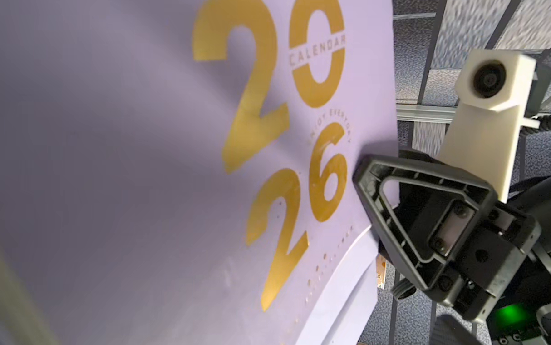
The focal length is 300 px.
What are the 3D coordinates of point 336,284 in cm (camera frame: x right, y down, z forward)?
(3.3, 5.4, 16.0)

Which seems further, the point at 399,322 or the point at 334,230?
the point at 399,322

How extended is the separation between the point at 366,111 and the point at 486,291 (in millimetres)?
114

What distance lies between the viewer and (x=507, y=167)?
16.6 cm

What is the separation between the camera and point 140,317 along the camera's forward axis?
0.257 ft

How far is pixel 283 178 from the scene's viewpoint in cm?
10.8

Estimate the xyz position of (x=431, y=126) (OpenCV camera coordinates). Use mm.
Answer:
(434, -120, 810)

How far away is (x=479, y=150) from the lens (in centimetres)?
17.7

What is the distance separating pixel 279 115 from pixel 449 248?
0.425 feet

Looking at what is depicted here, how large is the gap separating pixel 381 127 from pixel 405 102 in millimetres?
739

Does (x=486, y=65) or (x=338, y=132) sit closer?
(x=338, y=132)

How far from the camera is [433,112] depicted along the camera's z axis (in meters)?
0.79

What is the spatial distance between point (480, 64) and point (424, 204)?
0.289 feet

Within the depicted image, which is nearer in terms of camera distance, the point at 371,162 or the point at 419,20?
the point at 371,162

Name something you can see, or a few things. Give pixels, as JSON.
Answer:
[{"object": "cover", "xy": [95, 120]}]

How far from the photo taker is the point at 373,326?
79.8 cm

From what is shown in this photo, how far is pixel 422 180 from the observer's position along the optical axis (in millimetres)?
153

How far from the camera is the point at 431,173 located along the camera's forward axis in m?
0.15
